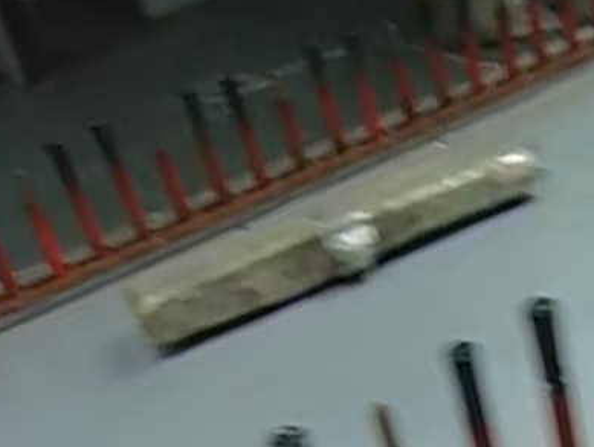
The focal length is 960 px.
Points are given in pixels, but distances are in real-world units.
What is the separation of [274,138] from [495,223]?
34.0 centimetres

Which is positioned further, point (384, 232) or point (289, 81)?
point (289, 81)

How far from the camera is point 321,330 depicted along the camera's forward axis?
90.7 cm

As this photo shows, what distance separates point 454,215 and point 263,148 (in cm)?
33.6

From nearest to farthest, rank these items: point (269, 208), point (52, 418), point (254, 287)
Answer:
point (254, 287) → point (52, 418) → point (269, 208)

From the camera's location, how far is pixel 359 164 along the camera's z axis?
1.11 meters

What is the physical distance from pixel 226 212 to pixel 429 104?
293 millimetres

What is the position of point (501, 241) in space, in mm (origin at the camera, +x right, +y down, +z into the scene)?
(197, 18, 917)

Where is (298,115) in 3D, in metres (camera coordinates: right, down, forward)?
(0.002, -0.127, 1.126)

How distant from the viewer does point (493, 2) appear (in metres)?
1.12

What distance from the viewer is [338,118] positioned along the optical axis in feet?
3.79

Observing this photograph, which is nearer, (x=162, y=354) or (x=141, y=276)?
(x=162, y=354)

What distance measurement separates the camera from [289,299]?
2.905ft

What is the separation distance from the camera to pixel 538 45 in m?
1.17

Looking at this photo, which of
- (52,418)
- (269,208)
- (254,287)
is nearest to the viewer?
(254,287)

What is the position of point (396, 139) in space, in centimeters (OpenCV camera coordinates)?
(11.5, -9.7, 110.6)

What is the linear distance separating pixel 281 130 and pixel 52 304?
1.096ft

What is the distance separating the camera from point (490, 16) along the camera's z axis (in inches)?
44.46

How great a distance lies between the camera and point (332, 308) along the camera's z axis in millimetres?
903

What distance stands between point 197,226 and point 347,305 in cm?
23.5

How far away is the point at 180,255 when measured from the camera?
1.06 metres

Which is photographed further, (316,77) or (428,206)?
(316,77)

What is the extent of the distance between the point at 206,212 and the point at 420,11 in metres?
0.33
